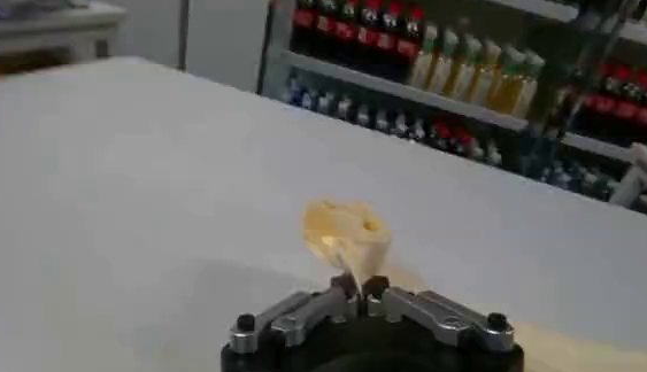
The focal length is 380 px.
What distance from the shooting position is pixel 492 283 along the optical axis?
1.140ft

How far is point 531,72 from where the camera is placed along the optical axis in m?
1.220

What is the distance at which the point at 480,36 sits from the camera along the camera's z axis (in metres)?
1.474

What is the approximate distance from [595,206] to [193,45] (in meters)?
1.900

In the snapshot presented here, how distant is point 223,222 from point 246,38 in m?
1.742

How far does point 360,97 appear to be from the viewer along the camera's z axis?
1526 mm

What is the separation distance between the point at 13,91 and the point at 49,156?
169 mm

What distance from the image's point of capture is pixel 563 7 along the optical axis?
3.705 feet

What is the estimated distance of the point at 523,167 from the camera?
126.8 centimetres

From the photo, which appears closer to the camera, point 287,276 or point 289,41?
point 287,276

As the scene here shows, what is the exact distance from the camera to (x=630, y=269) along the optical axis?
428 mm

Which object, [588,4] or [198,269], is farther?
[588,4]

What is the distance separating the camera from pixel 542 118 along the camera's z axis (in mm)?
1186

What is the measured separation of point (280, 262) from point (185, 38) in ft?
6.358

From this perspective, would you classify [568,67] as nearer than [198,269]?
No

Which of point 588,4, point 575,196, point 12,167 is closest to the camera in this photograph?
point 12,167

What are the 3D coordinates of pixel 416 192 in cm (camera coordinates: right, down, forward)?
(11.7, 0.8, 47.1)

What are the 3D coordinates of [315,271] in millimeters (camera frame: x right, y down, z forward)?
(-6, 70, 309)

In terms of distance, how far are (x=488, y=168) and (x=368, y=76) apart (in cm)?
75.9

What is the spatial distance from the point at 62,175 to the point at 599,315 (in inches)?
19.90

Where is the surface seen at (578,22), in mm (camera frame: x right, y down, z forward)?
(774, -497, 1118)

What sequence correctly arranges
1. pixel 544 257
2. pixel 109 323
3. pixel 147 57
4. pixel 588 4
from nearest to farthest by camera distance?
1. pixel 109 323
2. pixel 544 257
3. pixel 588 4
4. pixel 147 57

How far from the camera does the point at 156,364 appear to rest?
21.3 centimetres
